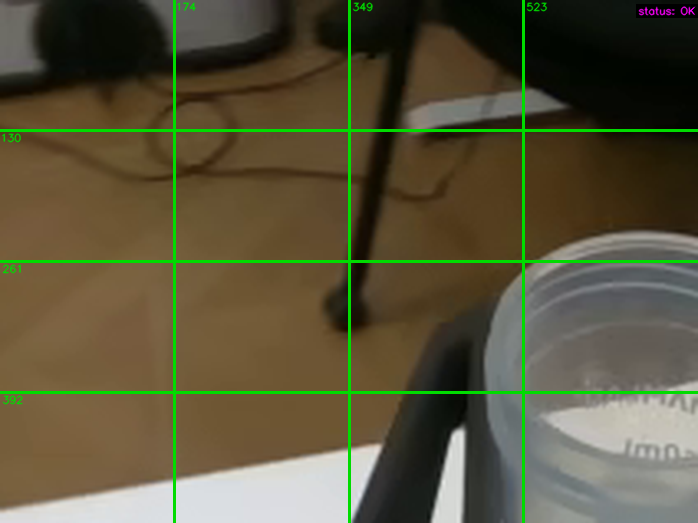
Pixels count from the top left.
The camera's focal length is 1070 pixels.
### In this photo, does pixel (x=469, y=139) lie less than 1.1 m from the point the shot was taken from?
nope

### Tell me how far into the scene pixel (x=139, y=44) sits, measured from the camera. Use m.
1.80

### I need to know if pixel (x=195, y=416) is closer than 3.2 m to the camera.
yep

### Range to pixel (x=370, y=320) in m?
1.40

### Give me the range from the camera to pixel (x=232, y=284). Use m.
1.47

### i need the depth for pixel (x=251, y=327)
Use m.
1.41

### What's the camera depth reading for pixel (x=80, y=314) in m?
1.47

